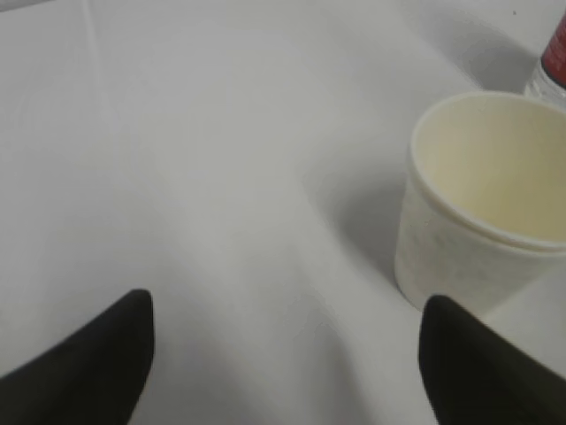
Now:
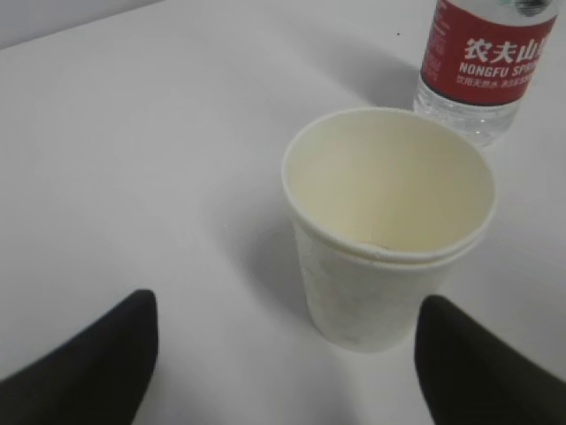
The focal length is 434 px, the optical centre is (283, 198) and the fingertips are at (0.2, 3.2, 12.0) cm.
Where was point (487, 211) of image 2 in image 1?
out of view
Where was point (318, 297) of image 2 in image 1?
[413, 262]
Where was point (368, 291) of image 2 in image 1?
[473, 266]
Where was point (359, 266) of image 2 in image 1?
[478, 244]
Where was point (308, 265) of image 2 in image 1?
[416, 233]
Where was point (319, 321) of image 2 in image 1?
[404, 282]
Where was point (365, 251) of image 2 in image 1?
[491, 232]
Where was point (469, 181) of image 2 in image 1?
out of view
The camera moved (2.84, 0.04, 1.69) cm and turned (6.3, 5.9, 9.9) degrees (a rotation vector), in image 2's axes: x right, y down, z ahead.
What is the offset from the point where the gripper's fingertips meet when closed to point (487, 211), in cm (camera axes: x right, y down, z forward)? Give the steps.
Match in image 1: out of view, so can't triangulate
Estimated depth ≈ 14.0 cm
Right of the camera = (x − centre x) × depth / focal length = (487 − 283) × 14.0 / 434 = 6.6 cm
Down from the camera = (y − centre y) × depth / focal length = (211 − 198) × 14.0 / 434 = 0.4 cm
Offset = (right, down, depth) − fingertips = (6.6, 0.4, 14.0) − (0.2, 3.2, 12.0) = (6.4, -2.8, 2.0) cm
Between the fingers? no
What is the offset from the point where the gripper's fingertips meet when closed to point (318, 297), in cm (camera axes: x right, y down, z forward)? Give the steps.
Match in image 1: (413, 262)
Lens distortion: small
Without the rotation = (413, 262) rotated by (-6.3, -5.9, -9.9) degrees = (381, 290)
Disparity in x = 381 − 318 = 63 px
Pixels from centre = 381 − 283 = 98 px
Depth = (focal length × move right − pixels from centre × move ahead) / disparity = (434 × 2.84 − 98 × 1.69) / 63 = (1232.56 − 165.62) / 63 = 1066.94 / 63 = 16.9 cm
Right of the camera = (x − centre x) × depth / focal length = (318 − 283) × 16.9 / 434 = 1.4 cm
Down from the camera = (y − centre y) × depth / focal length = (297 − 198) × 16.9 / 434 = 3.9 cm
Offset = (right, down, depth) − fingertips = (1.4, 3.9, 16.9) − (0.2, 3.2, 12.0) = (1.2, 0.7, 4.9) cm
Between the fingers? no
